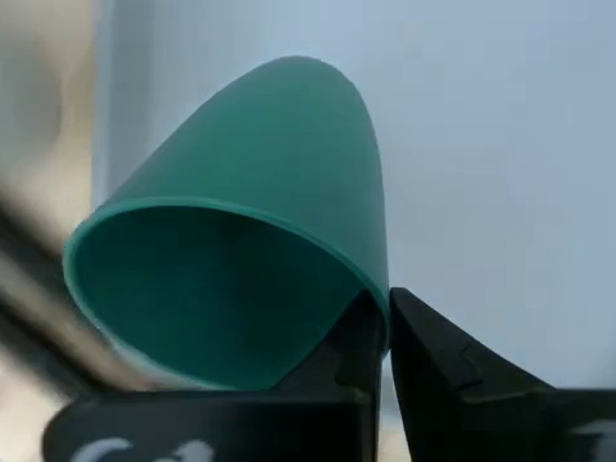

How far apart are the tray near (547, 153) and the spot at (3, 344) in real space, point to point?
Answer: 36.7 centimetres
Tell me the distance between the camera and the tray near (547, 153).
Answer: 22.6 centimetres
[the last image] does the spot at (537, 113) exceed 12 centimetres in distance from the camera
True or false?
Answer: true
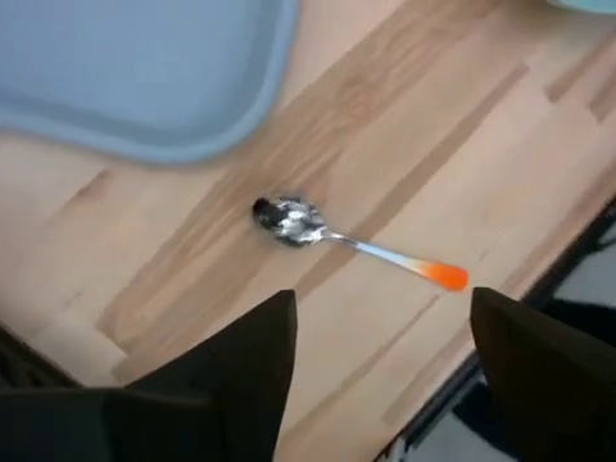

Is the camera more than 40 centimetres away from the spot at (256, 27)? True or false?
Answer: false
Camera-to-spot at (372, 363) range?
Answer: 30.7 centimetres
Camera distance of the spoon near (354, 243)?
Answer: 29.4 centimetres
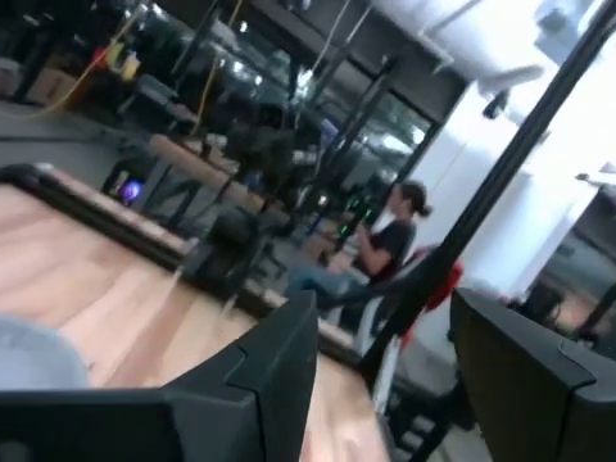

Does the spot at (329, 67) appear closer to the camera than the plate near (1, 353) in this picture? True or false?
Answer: false
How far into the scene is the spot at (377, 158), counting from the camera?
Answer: 452.8 centimetres
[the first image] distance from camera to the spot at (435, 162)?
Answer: 23.7 centimetres
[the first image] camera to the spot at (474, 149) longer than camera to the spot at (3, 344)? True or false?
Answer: false
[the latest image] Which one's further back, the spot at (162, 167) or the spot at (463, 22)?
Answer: the spot at (463, 22)
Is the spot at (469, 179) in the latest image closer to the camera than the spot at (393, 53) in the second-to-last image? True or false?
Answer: false
